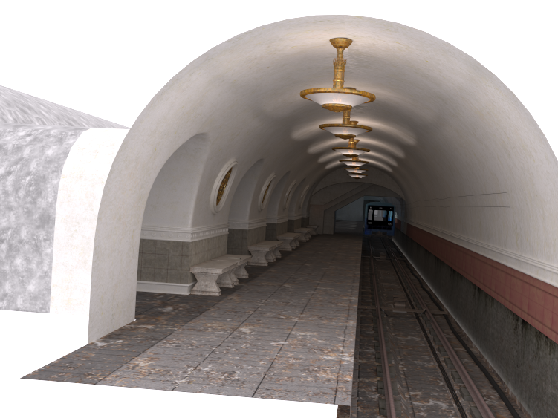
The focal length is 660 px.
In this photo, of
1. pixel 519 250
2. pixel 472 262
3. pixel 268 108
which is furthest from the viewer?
pixel 472 262

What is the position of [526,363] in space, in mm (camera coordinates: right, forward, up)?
(3673, 9625, -2297)

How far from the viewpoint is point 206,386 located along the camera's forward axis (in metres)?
6.42

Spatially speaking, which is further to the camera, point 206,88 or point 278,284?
point 278,284

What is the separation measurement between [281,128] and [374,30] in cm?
718

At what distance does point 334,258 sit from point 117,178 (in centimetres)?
1425

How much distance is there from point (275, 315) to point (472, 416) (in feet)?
11.0

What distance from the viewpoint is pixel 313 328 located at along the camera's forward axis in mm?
9589

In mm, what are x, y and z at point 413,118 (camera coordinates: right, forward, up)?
(2799, 13587, 1888)

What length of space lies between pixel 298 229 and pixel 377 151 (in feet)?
23.7

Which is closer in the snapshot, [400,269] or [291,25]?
[291,25]

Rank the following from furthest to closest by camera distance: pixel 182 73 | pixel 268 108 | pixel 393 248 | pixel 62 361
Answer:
pixel 393 248 → pixel 268 108 → pixel 182 73 → pixel 62 361

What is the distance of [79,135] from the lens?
1038 centimetres

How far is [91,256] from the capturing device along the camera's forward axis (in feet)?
31.7

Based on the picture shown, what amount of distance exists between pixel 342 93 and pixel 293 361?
11.0 feet

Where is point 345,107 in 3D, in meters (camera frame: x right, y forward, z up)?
(0.87, 8.56, 1.33)

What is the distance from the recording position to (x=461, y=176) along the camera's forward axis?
14.2m

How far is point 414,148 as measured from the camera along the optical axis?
17808mm

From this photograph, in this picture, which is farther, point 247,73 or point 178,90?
point 247,73

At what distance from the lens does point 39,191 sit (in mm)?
9799

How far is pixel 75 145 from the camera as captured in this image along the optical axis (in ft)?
33.3

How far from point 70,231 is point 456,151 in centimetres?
748

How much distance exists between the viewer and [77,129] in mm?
10632
